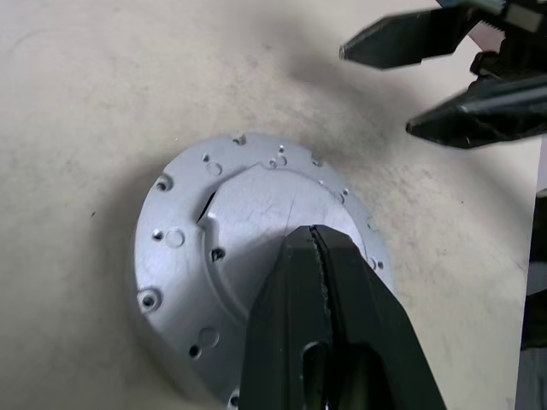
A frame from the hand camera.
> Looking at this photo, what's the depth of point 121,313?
From the viewpoint of this photo, point 121,313 is 10.3 cm away.
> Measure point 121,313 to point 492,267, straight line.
The distance of point 121,313 from point 492,267 is about 22.4 cm.
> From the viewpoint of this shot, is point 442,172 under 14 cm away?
no
